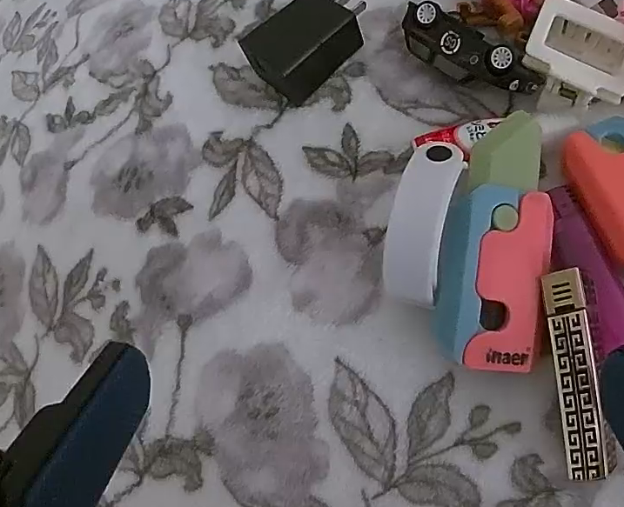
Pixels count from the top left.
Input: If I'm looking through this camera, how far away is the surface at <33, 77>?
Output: 36.3 cm
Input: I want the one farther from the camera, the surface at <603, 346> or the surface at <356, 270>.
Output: the surface at <356, 270>
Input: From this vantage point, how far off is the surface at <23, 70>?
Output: 37.3 cm
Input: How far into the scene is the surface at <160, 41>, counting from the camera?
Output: 32.2 cm
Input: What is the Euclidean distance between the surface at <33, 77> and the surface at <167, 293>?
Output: 23.6 cm
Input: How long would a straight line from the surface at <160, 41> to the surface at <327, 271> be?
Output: 20.0 cm
